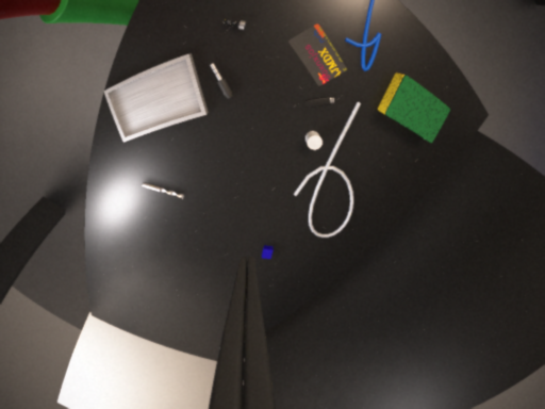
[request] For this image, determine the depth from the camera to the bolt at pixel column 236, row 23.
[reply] 27.4 cm
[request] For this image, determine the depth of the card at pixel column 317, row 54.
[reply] 31.1 cm
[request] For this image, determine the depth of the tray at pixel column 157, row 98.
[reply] 33.8 cm
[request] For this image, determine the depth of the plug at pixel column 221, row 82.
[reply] 32.3 cm
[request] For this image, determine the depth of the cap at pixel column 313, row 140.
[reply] 36.9 cm
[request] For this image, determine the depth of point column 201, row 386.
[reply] 86.3 cm
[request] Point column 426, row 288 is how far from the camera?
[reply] 49.7 cm
